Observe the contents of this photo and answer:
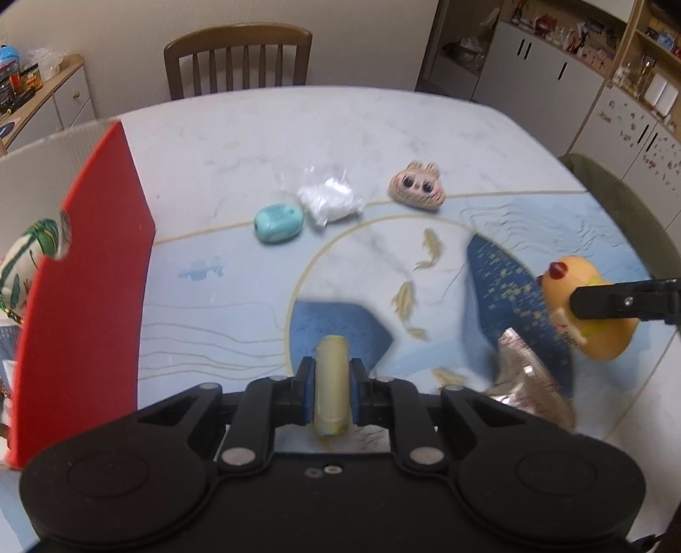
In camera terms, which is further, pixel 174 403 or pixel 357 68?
pixel 357 68

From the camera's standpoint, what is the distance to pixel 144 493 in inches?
1.58

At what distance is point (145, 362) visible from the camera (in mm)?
175

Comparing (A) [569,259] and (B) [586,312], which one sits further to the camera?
(A) [569,259]

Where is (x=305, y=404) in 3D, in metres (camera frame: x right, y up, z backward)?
(-0.012, -0.045, -0.106)

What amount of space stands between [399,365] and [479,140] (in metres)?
0.397

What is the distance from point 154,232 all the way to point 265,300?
0.120 m

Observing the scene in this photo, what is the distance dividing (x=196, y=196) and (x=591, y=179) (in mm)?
693

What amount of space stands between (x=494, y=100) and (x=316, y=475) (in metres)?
2.695

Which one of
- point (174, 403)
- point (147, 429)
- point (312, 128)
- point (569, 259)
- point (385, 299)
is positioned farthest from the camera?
point (312, 128)

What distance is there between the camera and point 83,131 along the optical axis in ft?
0.489

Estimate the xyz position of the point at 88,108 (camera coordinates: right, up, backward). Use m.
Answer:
(-0.800, 0.555, -0.674)

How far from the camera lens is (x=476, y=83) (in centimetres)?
209.2

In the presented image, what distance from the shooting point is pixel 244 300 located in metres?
0.214

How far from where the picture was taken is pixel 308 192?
256 millimetres

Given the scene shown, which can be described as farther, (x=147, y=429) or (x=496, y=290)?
(x=496, y=290)

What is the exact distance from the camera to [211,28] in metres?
0.665

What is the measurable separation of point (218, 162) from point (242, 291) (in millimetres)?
167

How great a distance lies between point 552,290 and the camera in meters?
0.166

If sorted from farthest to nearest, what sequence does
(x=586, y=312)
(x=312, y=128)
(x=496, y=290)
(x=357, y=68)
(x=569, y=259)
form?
(x=357, y=68)
(x=312, y=128)
(x=496, y=290)
(x=569, y=259)
(x=586, y=312)

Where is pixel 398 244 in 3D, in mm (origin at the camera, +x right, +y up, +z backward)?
(49, 27, -267)

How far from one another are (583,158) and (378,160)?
50.6cm

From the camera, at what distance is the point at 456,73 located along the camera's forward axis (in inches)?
88.51
